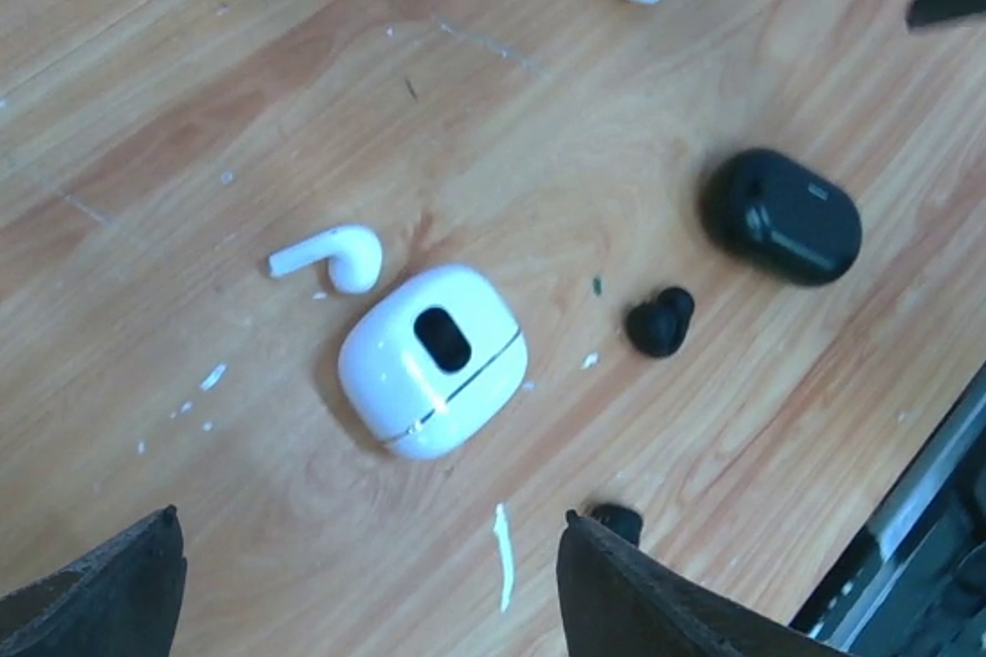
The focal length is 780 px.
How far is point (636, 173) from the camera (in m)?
0.267
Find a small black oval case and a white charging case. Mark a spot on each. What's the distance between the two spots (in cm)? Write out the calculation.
Small black oval case: at (779, 215), depth: about 26.5 cm
White charging case: at (434, 350), depth: about 21.0 cm
Offset across the image: about 13.3 cm
Depth offset = 26.5 - 21.0 = 5.5 cm
Straight-line distance = sqrt(offset across the image^2 + depth offset^2) = sqrt(13.3^2 + 5.5^2) = 14.4 cm
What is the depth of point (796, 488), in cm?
30.0
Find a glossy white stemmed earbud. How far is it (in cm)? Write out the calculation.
Location: (344, 245)
Opposite edges: (270, 259), (382, 259)
Apparent size = 382 - 270 = 112 px
True size: about 3.1 cm
Distance = focal length * true size / apparent size = 780 * 3.1 / 112 = 21.6 cm
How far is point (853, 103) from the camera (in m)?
0.311
